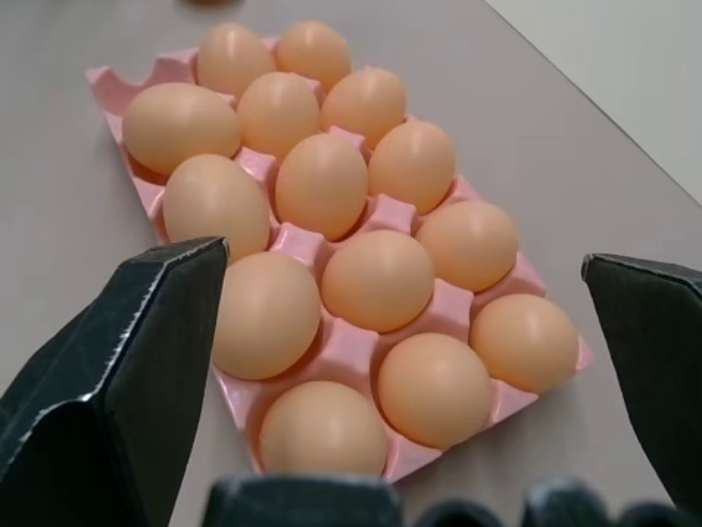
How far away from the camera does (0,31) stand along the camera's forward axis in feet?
1.06

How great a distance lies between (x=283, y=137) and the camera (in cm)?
26.5

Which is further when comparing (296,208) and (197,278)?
(296,208)

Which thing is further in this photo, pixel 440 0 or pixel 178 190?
pixel 440 0

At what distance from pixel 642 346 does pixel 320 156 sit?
181 mm

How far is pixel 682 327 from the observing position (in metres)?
0.07

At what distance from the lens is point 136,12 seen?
0.36 m

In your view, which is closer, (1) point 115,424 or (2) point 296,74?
(1) point 115,424

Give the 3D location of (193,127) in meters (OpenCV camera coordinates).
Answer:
(-0.068, -0.059, 0.249)

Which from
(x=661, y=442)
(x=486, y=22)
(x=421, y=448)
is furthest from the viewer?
(x=486, y=22)

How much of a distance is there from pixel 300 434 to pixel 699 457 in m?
0.13

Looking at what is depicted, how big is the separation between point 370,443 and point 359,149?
5.62 inches

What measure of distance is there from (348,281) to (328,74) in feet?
0.46

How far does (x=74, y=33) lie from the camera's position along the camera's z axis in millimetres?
334

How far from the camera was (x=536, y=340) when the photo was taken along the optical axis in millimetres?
220

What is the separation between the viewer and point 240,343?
19.8 centimetres

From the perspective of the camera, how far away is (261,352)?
7.80 inches

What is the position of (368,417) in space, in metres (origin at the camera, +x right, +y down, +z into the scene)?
(0.006, 0.049, 0.191)

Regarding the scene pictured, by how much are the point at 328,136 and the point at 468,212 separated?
0.228ft

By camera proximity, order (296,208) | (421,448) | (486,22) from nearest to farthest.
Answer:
(421,448) < (296,208) < (486,22)

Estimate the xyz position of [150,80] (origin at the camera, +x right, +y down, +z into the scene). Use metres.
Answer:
(-0.103, -0.095, 0.298)

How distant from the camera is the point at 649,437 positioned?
8.3 cm

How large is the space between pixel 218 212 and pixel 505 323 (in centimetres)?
11.8
